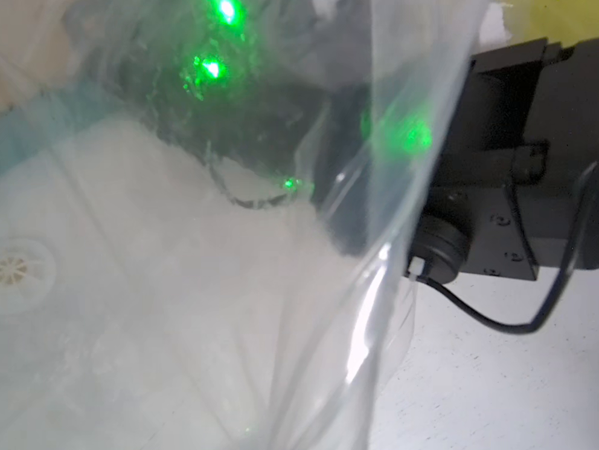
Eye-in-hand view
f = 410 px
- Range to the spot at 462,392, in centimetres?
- I'd estimate 34.7 centimetres.
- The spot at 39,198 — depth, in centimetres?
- 30.2 centimetres or so.
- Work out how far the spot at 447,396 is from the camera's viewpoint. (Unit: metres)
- Estimated at 0.343 metres.
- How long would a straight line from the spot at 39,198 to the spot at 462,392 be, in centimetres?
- It's about 37.4 centimetres.
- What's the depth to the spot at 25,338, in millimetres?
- That's 273 millimetres.
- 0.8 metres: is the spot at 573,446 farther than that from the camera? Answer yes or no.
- no
